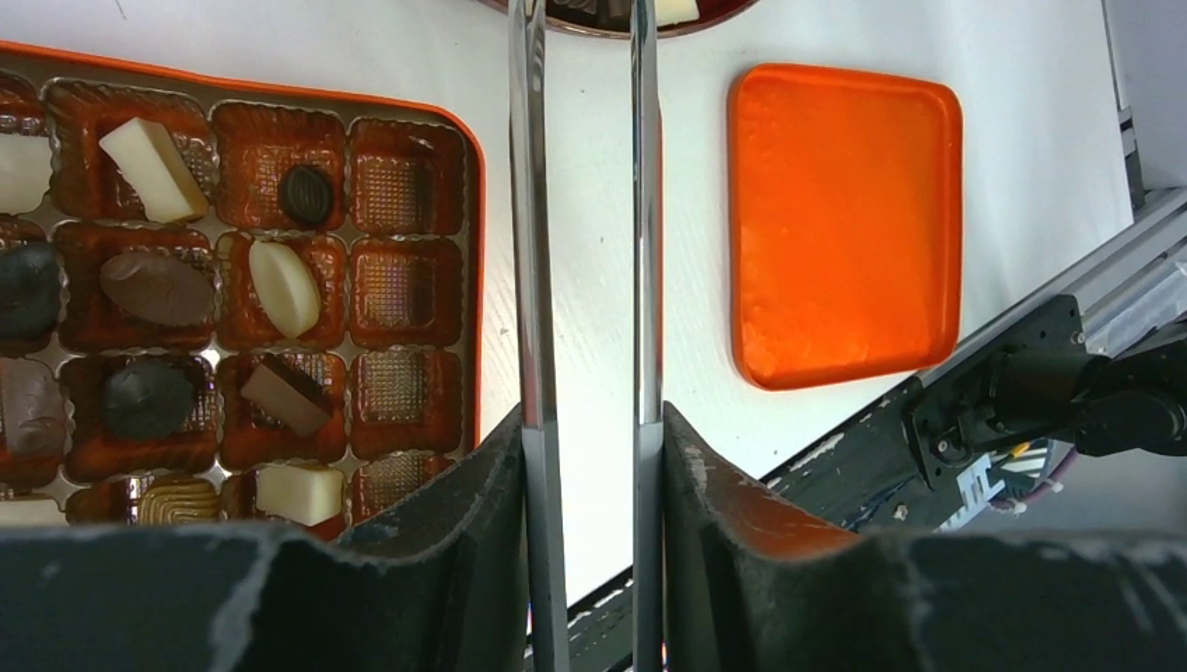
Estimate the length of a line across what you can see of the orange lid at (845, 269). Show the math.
Physical size ≈ 19.2 cm
Opposite edges: (845, 70), (845, 380)
Size in pixels = 380 - 70 = 310 px
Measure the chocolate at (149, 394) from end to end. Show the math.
Physical size ≈ 2.9 cm
Opposite edges: (149, 360), (149, 438)
Size in pixels = 438 - 360 = 78 px
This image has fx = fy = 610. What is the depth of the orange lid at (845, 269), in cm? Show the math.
Depth = focal length * physical size / size in pixels = 610 * 19.2 / 310 = 37.8 cm
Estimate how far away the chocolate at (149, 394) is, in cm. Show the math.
Depth = focal length * physical size / size in pixels = 610 * 2.9 / 78 = 22.7 cm
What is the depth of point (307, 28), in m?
0.252
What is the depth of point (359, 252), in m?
0.241
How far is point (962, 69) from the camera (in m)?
0.417
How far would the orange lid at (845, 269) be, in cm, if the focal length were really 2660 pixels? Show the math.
Depth = focal length * physical size / size in pixels = 2660 * 19.2 / 310 = 164.7 cm
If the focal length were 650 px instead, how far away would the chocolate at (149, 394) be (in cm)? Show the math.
Depth = focal length * physical size / size in pixels = 650 * 2.9 / 78 = 24.2 cm
